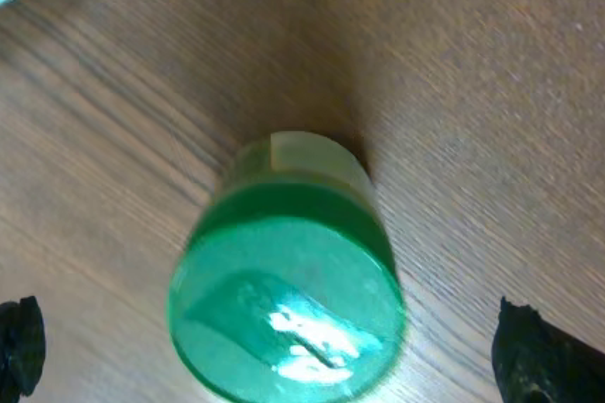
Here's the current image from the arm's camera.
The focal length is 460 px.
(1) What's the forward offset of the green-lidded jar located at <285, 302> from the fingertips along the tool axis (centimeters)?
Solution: 2.2
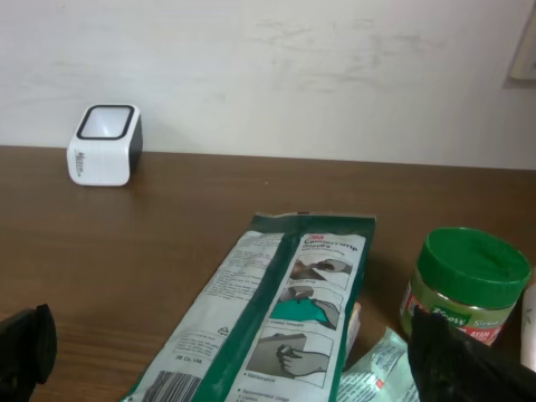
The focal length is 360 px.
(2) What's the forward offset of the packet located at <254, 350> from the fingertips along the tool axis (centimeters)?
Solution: 11.5
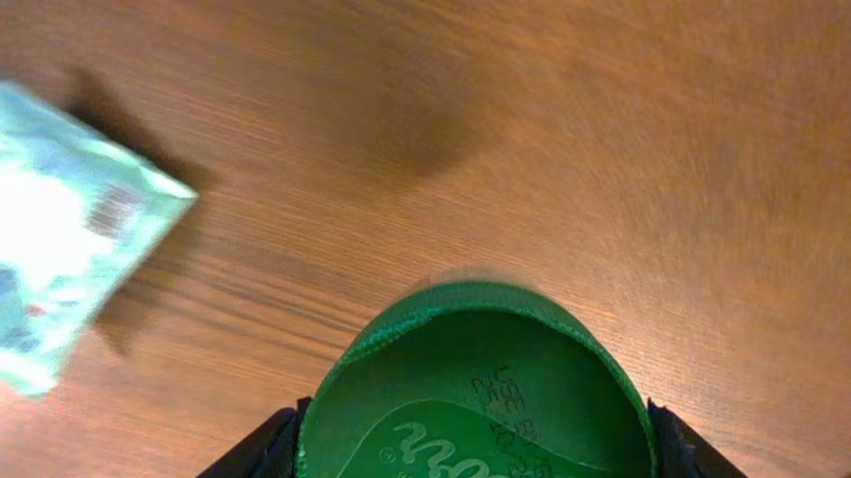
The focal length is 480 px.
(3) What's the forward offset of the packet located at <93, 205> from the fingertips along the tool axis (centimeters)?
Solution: 12.7
